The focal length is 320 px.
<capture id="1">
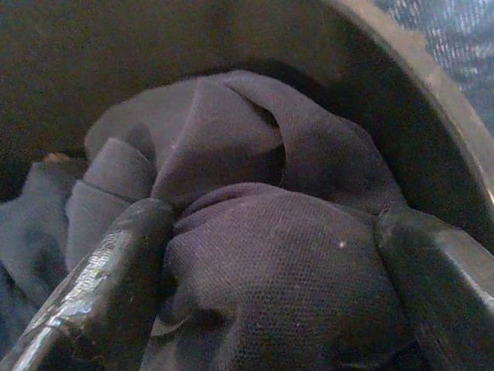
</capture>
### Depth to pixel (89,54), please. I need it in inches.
6.8 in

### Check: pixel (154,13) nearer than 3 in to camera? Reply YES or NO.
NO

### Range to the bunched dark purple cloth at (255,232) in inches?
2.9 in

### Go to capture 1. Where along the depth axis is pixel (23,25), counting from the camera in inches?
6.0 in

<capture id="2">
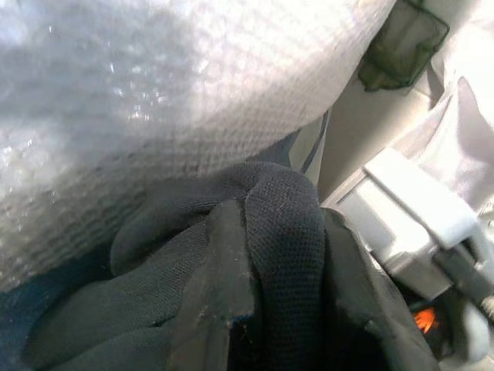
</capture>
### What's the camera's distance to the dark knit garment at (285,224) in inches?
2.7 in

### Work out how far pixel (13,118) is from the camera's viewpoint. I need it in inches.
3.5 in

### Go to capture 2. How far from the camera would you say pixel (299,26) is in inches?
6.0 in

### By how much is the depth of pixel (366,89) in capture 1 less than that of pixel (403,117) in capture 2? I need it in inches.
10.9 in

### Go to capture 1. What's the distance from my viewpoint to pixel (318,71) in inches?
5.2 in

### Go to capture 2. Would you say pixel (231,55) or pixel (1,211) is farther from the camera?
pixel (231,55)

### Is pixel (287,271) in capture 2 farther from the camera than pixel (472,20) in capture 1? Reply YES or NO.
NO

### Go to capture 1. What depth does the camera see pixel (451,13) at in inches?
8.8 in

